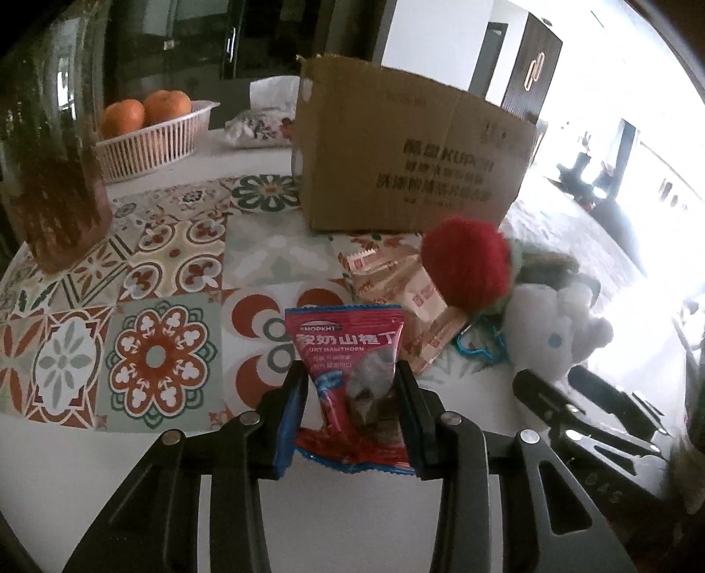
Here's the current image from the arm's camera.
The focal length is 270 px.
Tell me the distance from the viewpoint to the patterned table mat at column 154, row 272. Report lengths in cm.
About 18.0 cm.
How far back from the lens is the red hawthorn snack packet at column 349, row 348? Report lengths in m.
About 0.111 m.
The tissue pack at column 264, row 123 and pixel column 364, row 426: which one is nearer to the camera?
Pixel column 364, row 426.
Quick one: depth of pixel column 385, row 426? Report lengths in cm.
About 10.1 cm.
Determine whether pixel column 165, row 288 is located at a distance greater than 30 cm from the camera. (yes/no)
No.
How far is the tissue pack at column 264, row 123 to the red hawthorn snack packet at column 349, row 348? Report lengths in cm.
About 40.8 cm.
